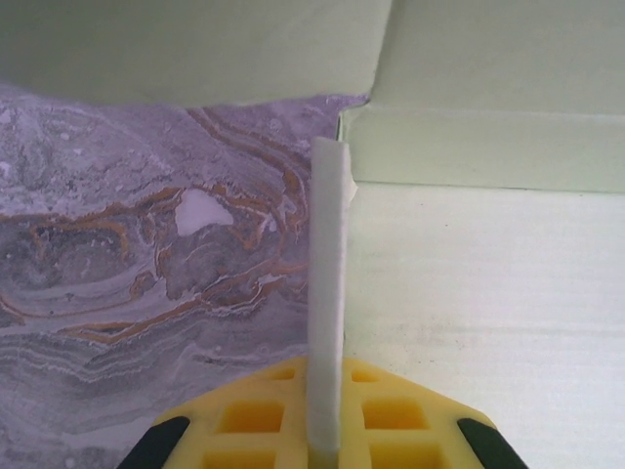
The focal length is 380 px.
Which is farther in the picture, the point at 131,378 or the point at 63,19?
the point at 63,19

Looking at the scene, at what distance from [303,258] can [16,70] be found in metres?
0.125

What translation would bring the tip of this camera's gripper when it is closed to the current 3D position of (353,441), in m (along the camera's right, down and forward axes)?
(0.004, -0.004, -0.036)

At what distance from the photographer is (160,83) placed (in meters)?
0.156

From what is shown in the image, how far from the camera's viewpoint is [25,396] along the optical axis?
11.4cm

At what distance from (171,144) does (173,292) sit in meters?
0.059

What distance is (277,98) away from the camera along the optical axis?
176 millimetres

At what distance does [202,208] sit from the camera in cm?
15.0

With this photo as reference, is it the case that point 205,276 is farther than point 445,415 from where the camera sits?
Yes

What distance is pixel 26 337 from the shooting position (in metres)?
0.118

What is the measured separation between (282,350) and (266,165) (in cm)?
7.7

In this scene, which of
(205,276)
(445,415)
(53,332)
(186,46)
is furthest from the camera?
(186,46)

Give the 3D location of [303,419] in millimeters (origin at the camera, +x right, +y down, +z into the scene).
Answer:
(-2, 30, 62)

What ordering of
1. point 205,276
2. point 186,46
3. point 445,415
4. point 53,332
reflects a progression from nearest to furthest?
point 445,415 → point 53,332 → point 205,276 → point 186,46

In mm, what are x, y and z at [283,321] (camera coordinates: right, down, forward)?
(-13, 34, 151)

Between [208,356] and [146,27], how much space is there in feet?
0.448

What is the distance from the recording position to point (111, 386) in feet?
0.404

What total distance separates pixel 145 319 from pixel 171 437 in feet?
0.274

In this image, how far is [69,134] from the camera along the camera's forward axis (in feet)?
0.451

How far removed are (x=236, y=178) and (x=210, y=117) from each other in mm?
28

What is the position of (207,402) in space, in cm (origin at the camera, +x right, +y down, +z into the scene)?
(-2.0, 3.0, 6.8)

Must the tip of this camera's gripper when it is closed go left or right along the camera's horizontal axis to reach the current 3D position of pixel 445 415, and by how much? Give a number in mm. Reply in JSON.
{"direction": "right", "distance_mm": 20}

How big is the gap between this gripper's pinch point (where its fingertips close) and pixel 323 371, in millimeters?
32

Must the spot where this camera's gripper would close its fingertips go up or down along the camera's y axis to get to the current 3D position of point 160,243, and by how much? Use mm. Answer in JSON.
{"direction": "up", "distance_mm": 32}

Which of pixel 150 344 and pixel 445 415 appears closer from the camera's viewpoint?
pixel 445 415

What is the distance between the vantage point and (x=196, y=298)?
14.0 centimetres

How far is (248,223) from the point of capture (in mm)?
155
